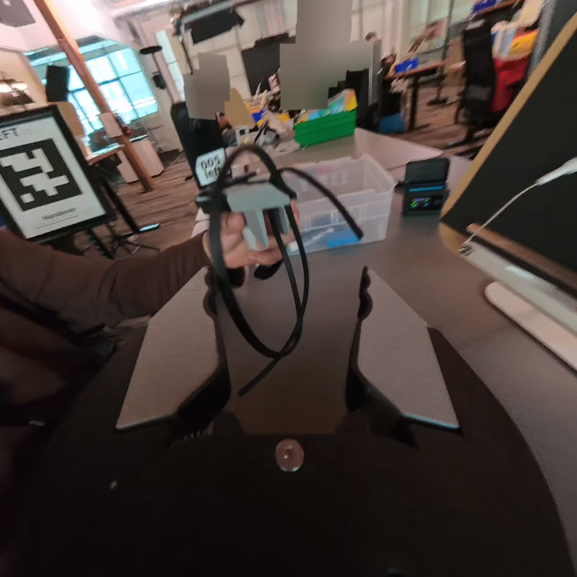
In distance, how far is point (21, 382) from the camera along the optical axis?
0.312 m

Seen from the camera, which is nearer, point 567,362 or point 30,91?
point 567,362

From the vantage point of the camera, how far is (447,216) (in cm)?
28.0

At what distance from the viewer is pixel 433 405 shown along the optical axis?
6.3 centimetres

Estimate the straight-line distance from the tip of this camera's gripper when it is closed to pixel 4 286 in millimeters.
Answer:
437

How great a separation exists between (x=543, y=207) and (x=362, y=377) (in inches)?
9.76

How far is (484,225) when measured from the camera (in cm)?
22.2

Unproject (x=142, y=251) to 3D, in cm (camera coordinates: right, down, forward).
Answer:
(-150.8, -37.7, 249.7)

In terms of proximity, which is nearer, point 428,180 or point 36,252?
point 36,252

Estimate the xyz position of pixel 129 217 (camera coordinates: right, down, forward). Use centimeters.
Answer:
(-180.4, -80.7, 275.0)

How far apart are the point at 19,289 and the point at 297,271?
1.368 feet

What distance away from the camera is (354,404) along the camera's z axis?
0.078m

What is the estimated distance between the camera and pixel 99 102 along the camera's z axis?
3.988m

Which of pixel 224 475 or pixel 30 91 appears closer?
pixel 224 475

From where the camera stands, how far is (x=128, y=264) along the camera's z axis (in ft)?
1.369

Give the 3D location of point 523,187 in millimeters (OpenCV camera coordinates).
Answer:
(210, -90, 216)

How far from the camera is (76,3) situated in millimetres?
3962

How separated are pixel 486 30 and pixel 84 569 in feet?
8.992

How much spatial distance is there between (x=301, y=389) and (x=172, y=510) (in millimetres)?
234

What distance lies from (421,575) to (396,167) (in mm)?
825

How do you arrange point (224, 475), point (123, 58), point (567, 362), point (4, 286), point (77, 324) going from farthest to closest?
point (123, 58), point (77, 324), point (4, 286), point (567, 362), point (224, 475)

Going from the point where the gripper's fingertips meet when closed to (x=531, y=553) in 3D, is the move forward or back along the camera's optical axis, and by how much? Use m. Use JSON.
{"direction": "back", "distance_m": 0.112}

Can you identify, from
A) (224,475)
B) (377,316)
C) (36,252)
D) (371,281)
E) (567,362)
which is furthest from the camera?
(36,252)

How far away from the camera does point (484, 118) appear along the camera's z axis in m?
1.911

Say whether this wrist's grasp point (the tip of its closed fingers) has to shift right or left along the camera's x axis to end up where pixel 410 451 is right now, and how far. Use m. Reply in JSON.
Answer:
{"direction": "right", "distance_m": 0.026}

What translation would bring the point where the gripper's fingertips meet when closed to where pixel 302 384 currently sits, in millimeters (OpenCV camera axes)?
(16, 120, 114)

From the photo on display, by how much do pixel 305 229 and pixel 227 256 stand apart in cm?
16.6
